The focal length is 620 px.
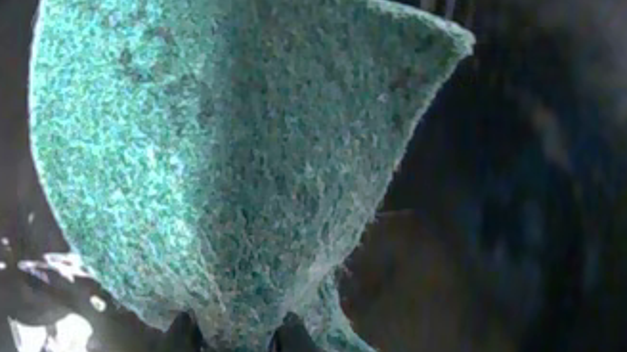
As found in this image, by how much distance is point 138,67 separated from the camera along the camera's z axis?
8.8 cm

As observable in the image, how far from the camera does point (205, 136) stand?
0.086 m

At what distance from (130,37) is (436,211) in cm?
10.7

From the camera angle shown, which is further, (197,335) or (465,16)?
(465,16)

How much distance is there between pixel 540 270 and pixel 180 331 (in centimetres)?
12.3

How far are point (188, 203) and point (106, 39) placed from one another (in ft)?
0.092

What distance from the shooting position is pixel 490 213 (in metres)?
0.177

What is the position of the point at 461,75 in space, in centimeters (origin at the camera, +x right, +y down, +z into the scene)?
(4.1, -2.9, 17.9)

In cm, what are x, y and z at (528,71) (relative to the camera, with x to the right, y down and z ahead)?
(6.1, -3.0, 18.6)

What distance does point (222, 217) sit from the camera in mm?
85

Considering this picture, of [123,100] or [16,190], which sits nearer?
[123,100]

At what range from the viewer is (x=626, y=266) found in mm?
186

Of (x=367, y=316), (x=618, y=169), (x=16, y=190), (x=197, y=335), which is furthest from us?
(x=618, y=169)

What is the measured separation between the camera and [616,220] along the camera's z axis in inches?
7.40

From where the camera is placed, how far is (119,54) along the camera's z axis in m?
0.088

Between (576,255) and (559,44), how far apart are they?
0.061 meters

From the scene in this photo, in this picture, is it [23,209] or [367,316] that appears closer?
[23,209]

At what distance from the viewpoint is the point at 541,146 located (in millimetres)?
184

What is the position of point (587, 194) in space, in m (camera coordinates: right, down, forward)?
(0.077, 0.005, 0.187)

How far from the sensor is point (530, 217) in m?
0.180

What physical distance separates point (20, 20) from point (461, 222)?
12.6 cm

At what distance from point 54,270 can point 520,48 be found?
14.1cm

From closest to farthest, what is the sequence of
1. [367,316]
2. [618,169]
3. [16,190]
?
[16,190] → [367,316] → [618,169]
